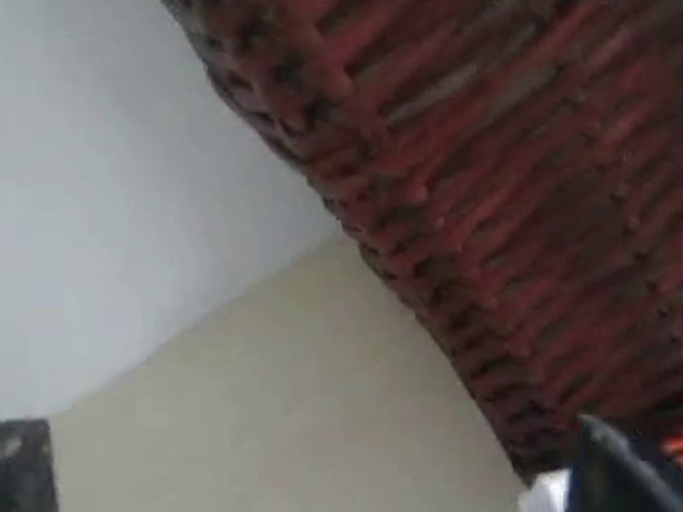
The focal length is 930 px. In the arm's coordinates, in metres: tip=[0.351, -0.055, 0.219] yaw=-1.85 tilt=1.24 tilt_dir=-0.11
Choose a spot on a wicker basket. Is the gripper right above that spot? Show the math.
Wicker basket: pixel (583, 67)
Going straight down, the gripper lands: below the picture
Error right in the picture ≈ 0.053 m
Error up in the picture ≈ 0.147 m
Picture right, in the arm's axes = (cos(yaw), sin(yaw)) = (cos(-1.85), sin(-1.85)) = (-0.276, -0.961)
Picture up, in the arm's axes = (-sin(yaw), cos(yaw)) = (0.961, -0.276)
Move = error right × picture right + error up × picture up = 0.053 × (-0.276, -0.961) + 0.147 × (0.961, -0.276) = (0.127, -0.092) m
Target = tip + move = (0.351, -0.055) + (0.127, -0.092) = (0.478, -0.147) m
Length of the move = √(0.127² + (-0.092)²) = 0.157 m
Lined up (within 0.02 m)? 0.157 ≥ 0.02, so no
